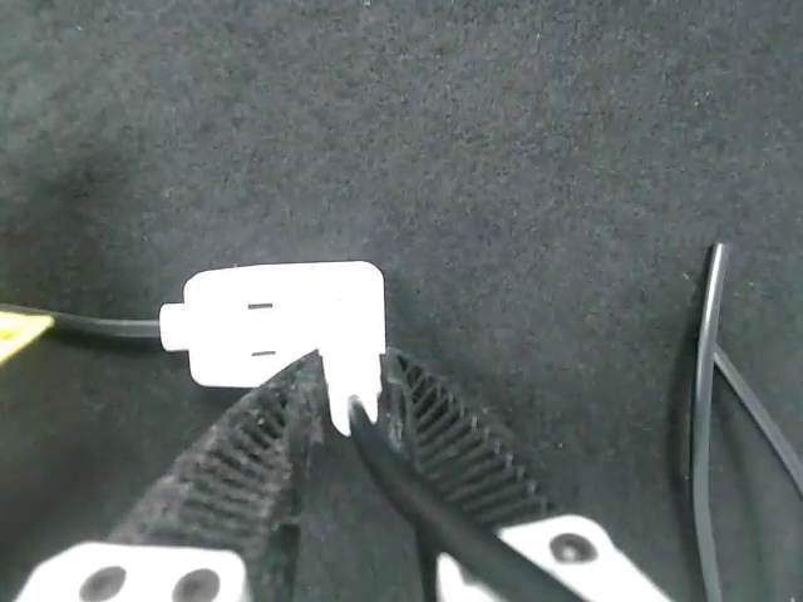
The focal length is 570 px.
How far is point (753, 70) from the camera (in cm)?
16.8
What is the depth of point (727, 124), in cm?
16.9
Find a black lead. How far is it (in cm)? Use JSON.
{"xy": [102, 329], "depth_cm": 15.1}
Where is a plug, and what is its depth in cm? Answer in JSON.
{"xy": [349, 393], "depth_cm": 12.9}
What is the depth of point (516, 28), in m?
0.159
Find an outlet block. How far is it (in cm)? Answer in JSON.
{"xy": [282, 320], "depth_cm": 13.9}
